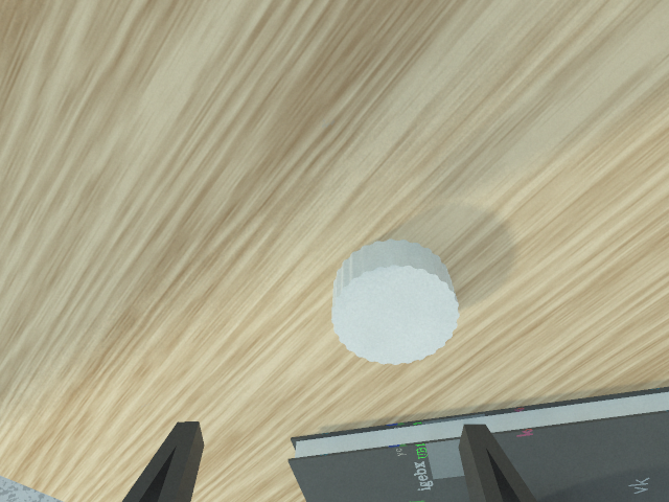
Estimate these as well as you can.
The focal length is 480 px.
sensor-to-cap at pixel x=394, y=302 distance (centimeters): 13.4
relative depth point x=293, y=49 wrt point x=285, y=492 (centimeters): -9.1
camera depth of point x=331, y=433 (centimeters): 18.4
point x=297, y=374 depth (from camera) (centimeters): 16.9
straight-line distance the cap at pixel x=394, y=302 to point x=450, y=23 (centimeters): 7.1
